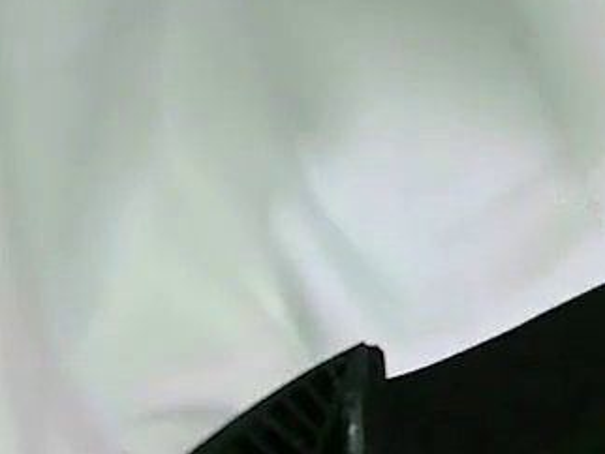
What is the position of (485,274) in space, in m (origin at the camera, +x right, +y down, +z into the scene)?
(0.037, 0.010, 0.168)

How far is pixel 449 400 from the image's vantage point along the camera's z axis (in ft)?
0.602

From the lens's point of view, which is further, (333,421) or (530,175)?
(530,175)

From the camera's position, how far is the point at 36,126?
18.0cm

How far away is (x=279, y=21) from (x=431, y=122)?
36 mm

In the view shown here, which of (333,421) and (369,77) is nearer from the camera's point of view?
(333,421)

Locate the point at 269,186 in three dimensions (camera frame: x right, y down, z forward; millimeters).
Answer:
(-6, -8, 173)

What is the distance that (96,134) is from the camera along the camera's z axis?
179mm

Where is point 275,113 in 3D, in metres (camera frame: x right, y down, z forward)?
(-0.005, -0.023, 0.172)

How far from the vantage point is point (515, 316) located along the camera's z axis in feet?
0.563

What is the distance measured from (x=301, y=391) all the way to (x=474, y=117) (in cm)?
7.2

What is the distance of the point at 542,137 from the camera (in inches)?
6.45

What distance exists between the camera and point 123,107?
0.583ft

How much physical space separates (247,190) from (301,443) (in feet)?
0.248

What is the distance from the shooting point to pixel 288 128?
171mm

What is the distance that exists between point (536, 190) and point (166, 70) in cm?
7.8

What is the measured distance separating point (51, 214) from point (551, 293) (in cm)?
10.3

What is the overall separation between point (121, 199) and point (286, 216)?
3.4 cm

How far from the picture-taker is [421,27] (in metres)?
0.165

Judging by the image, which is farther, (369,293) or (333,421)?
(369,293)

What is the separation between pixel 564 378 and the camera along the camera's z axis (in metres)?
0.181
